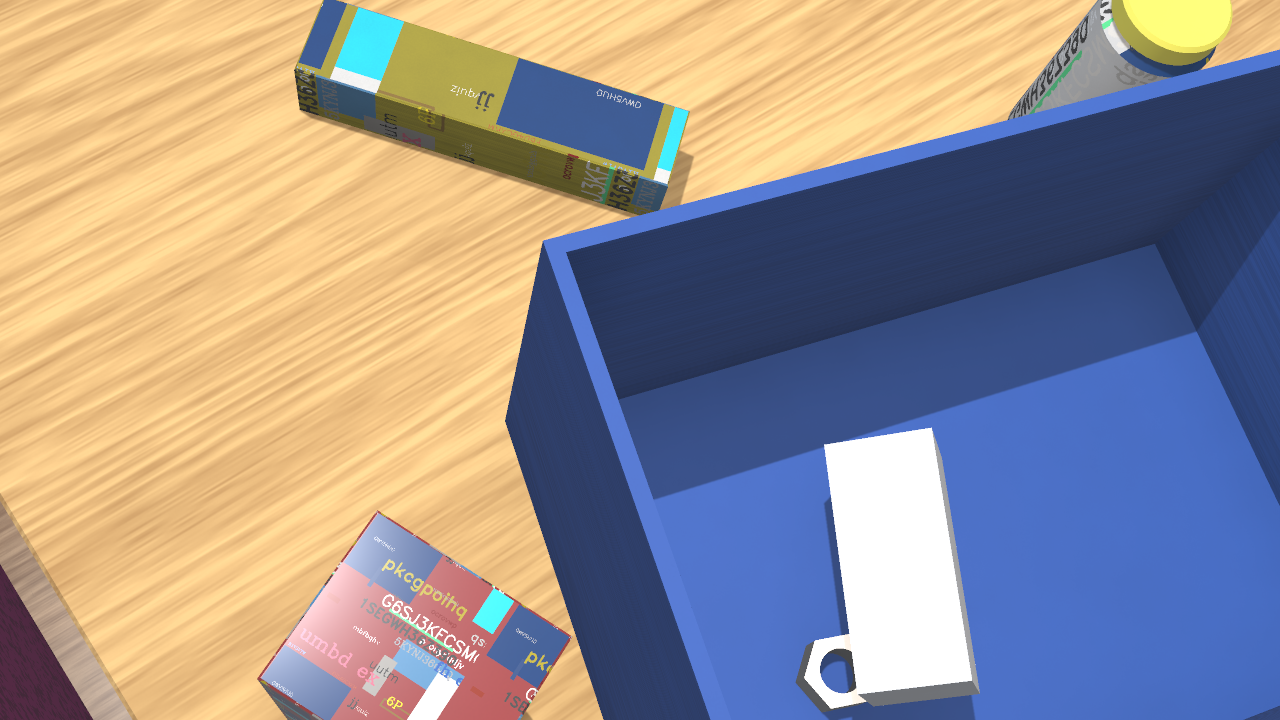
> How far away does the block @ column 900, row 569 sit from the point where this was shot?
It's about 25.6 in away.
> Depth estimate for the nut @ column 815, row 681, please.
The nut @ column 815, row 681 sits about 27.1 in away.
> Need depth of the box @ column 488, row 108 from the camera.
Around 29.0 in.
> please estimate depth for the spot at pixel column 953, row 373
Its depth is about 30.3 in.
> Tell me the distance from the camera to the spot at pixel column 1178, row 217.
About 30.5 in.
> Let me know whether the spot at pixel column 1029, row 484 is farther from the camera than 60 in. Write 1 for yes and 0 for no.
0
